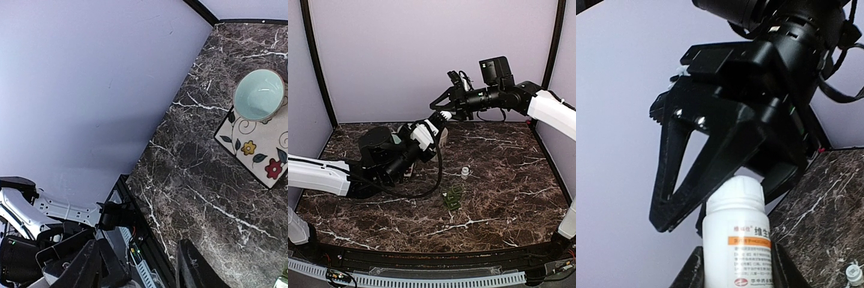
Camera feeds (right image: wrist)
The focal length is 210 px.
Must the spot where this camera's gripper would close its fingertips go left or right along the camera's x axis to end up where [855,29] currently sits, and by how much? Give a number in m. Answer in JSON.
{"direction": "right", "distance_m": 0.097}

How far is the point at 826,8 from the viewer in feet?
0.362

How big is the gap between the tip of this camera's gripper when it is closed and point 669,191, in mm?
49

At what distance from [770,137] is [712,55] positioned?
0.048m

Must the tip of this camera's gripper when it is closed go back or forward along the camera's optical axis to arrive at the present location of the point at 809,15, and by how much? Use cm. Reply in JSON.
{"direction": "forward", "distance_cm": 1.8}

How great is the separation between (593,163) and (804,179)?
2.239 feet

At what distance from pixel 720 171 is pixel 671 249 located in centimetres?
57.8

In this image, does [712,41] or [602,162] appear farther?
[712,41]

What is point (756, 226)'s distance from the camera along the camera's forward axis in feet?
0.264

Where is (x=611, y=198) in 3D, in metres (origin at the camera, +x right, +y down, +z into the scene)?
(-0.306, 0.151, 0.508)

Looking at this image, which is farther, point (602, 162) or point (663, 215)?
point (602, 162)

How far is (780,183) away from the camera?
121 mm

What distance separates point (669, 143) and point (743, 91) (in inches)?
1.90

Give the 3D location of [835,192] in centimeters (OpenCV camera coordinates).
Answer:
(33.1, 14.0, 51.8)

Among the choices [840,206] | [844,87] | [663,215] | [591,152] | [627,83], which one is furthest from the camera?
[844,87]

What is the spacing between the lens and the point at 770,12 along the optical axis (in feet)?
0.454

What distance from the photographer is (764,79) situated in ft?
0.269

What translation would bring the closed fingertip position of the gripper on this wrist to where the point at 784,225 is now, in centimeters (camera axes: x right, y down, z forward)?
(17.8, 18.7, 46.0)

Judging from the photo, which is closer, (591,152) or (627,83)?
(591,152)

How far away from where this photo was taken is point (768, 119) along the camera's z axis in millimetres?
85

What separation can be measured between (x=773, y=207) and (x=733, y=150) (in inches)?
26.44

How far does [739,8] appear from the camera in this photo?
0.438ft

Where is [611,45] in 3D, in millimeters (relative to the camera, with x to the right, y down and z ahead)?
(-339, -301, 525)

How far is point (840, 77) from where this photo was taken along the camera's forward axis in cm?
57.7

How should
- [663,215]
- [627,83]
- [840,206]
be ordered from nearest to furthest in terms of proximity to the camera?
1. [663,215]
2. [840,206]
3. [627,83]

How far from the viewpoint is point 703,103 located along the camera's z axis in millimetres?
95

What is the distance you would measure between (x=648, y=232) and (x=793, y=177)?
0.541 m
